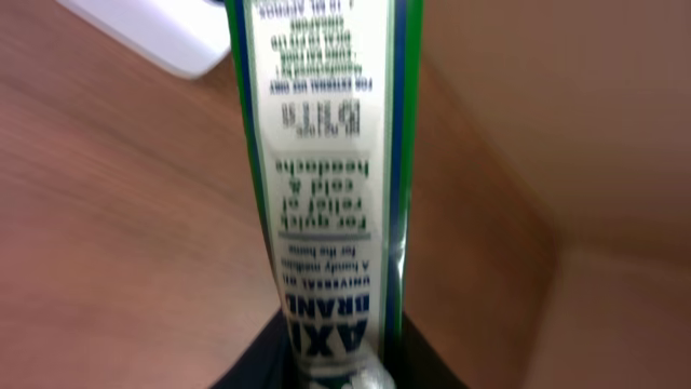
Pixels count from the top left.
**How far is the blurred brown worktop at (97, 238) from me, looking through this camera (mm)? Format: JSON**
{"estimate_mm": 208}

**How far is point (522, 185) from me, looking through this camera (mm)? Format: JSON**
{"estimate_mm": 563}

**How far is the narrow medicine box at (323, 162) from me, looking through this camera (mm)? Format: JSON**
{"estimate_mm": 58}

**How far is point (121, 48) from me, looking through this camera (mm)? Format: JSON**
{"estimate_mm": 207}

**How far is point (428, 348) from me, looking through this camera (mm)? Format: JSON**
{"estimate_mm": 68}

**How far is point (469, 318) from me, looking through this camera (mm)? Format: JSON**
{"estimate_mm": 500}

